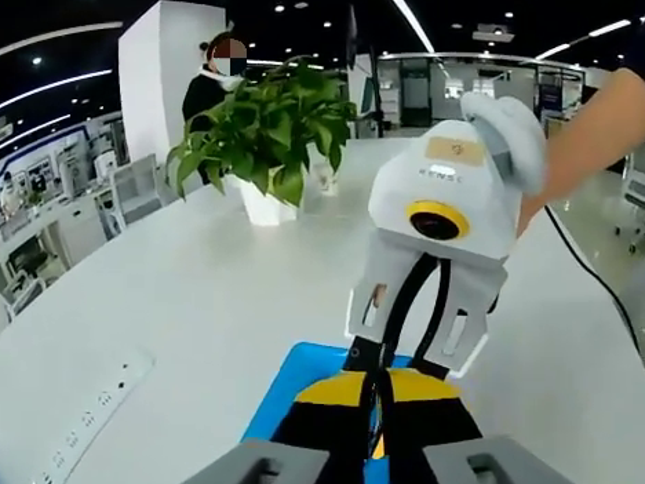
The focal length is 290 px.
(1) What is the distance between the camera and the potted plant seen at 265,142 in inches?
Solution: ~19.2 inches
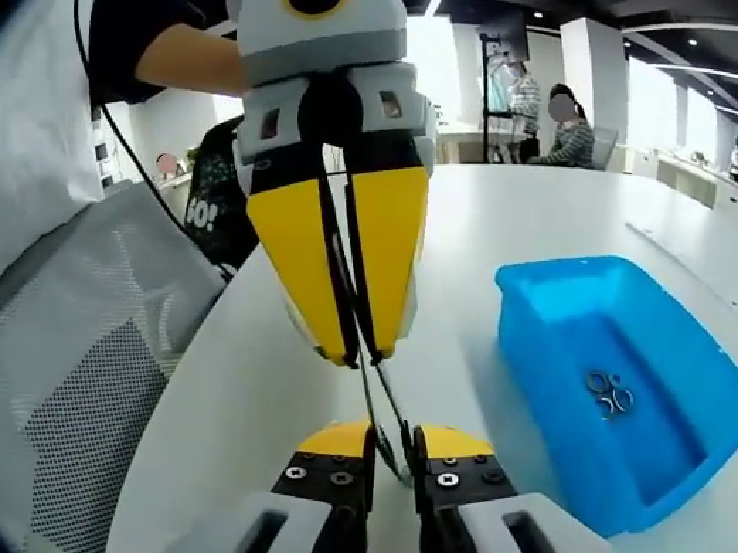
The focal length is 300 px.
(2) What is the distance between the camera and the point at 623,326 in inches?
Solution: ~6.5 inches
